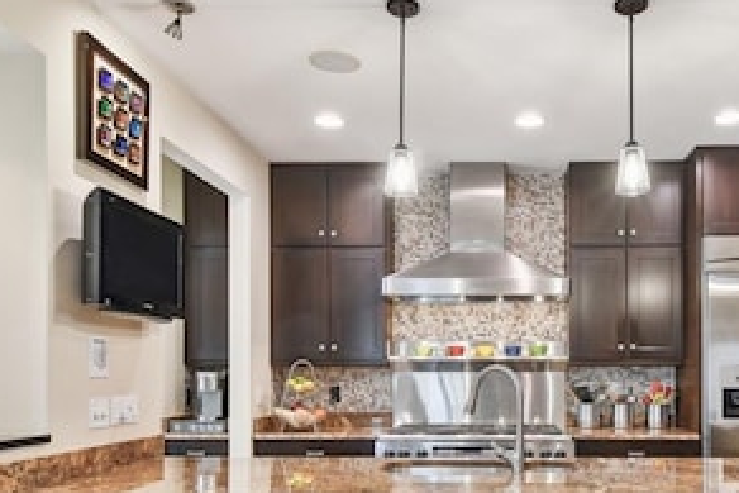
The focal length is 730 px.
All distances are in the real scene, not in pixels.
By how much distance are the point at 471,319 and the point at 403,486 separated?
2.75m

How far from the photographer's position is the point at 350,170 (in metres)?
4.91

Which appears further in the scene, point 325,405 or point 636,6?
point 325,405

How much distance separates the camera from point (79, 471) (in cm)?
266

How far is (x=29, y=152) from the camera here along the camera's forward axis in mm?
2636

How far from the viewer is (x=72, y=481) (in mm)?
2581

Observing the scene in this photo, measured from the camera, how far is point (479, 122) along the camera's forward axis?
397 cm

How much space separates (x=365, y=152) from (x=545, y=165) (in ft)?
3.81

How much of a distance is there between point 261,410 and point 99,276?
6.79ft

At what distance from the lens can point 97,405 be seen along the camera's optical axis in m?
2.81

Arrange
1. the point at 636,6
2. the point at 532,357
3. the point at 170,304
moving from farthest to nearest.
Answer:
1. the point at 532,357
2. the point at 170,304
3. the point at 636,6

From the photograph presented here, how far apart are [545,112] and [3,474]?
2814 millimetres

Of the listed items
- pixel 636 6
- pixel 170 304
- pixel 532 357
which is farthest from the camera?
pixel 532 357

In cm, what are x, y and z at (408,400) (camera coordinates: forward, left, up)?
(462, -27, -100)

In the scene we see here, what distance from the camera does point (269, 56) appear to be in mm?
3304

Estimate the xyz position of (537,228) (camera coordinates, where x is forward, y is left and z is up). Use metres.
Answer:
(4.91, -1.17, 0.11)

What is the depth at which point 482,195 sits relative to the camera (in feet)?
15.4

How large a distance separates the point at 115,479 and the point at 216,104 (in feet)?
6.58

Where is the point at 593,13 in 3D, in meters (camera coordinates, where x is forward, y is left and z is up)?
(2.71, -0.83, 0.84)

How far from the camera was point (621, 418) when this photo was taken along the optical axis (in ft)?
14.5

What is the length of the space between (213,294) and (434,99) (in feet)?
6.94

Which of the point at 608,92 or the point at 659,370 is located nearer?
the point at 608,92

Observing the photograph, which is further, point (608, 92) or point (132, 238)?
point (608, 92)
